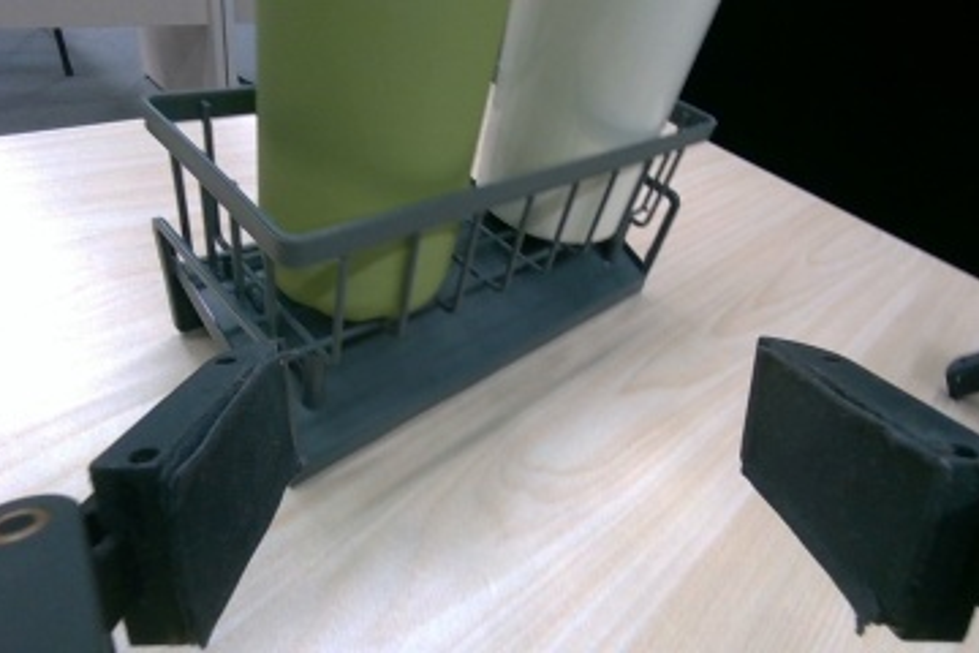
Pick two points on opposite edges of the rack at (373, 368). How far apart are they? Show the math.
True span ≈ 22.5 cm
Edges: (166, 280), (625, 297)
Span in the image = √((625 - 166)² + (297 - 280)²) = 459 px
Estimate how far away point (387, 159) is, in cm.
16.2
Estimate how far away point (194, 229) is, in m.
0.313
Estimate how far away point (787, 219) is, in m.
0.471
